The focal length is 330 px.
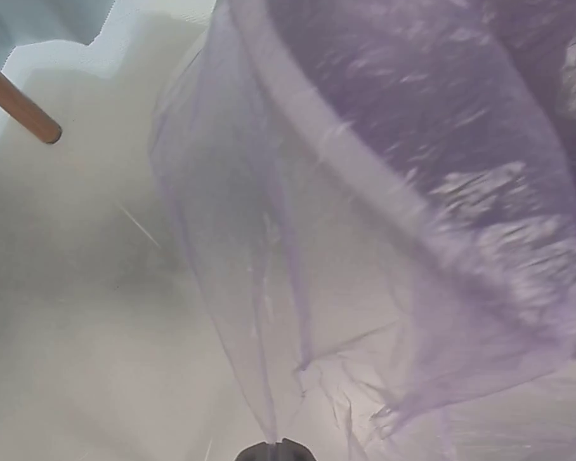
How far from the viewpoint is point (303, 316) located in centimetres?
25.7

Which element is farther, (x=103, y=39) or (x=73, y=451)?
(x=103, y=39)

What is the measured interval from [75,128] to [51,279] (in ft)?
0.62

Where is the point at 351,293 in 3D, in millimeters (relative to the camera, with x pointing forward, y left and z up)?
(255, -51, -49)

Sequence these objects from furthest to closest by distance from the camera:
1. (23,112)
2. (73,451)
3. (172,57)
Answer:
(172,57) → (23,112) → (73,451)

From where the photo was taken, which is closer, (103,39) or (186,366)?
(186,366)

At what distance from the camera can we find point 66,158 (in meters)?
0.34

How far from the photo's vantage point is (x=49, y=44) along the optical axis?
398mm

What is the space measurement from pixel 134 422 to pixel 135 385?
3.7cm

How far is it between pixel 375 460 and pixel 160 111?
0.41 metres

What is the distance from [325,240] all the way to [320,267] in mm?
23

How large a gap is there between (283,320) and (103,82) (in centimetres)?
37.9

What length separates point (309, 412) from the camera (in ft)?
0.76

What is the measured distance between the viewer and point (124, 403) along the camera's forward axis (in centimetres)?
26.0

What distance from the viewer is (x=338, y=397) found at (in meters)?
0.23

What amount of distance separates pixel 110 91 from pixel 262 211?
0.886ft

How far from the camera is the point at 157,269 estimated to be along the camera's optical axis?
0.995 ft

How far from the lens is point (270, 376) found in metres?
0.27

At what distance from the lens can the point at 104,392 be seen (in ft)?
0.86

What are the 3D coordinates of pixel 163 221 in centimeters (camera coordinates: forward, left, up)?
(31.9, 12.6, 1.1)

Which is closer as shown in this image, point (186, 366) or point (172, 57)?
point (186, 366)

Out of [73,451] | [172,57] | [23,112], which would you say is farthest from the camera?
[172,57]

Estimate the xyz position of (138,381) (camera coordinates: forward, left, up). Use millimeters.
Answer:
(268, 141, -140)
